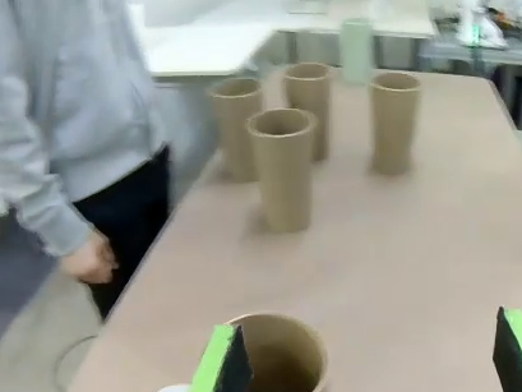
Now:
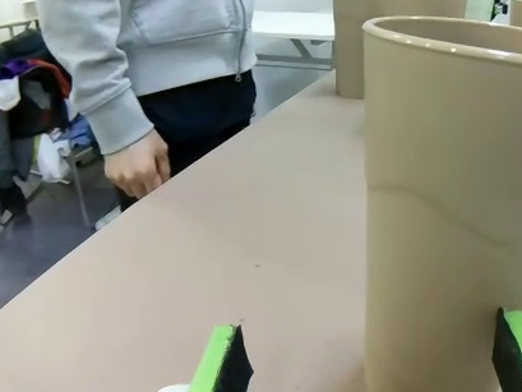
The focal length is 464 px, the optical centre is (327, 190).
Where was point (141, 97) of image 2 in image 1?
[76, 203]
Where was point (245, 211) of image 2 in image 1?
[172, 339]
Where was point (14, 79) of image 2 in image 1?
out of view
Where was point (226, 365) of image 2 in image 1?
on the gripper
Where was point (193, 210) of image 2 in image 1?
[138, 342]
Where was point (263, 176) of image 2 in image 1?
[180, 301]
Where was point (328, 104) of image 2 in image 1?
[225, 193]
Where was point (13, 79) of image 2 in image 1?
out of view
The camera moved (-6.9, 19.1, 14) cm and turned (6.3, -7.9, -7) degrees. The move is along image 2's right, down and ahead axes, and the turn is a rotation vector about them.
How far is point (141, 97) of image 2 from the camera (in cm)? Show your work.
Same point in image 1: (76, 203)
Lens distortion: too large to triangulate
Estimated depth ~ 63.8 cm
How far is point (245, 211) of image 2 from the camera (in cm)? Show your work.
Same point in image 1: (172, 339)
Lens distortion: too large to triangulate
Estimated depth ~ 35.6 cm
